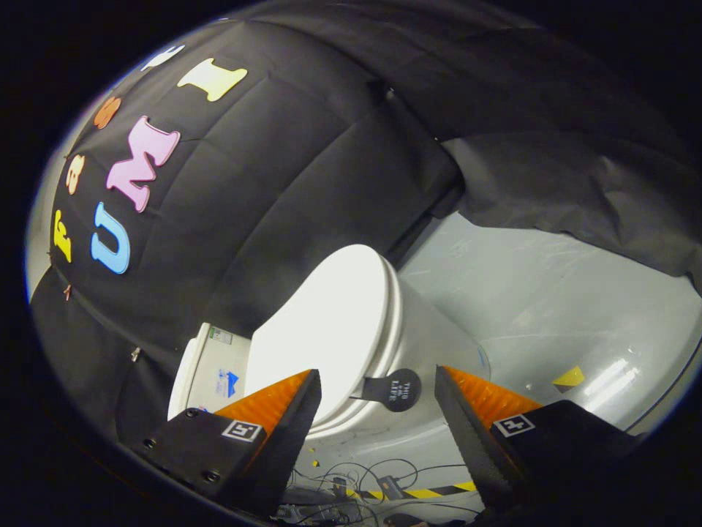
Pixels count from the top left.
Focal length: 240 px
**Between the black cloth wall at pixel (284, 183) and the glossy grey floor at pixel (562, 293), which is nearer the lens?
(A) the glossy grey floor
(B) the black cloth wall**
(A) the glossy grey floor

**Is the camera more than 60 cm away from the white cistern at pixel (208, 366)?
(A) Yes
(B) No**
(B) No

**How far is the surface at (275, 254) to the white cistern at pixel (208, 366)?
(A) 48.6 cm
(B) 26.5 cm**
(A) 48.6 cm

